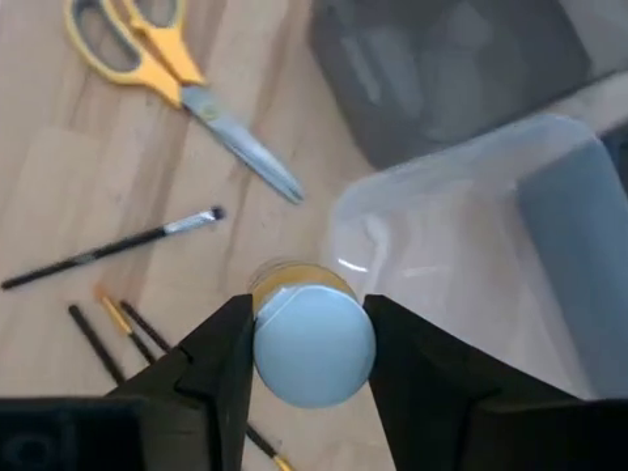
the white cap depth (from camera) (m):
0.090
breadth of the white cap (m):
0.026
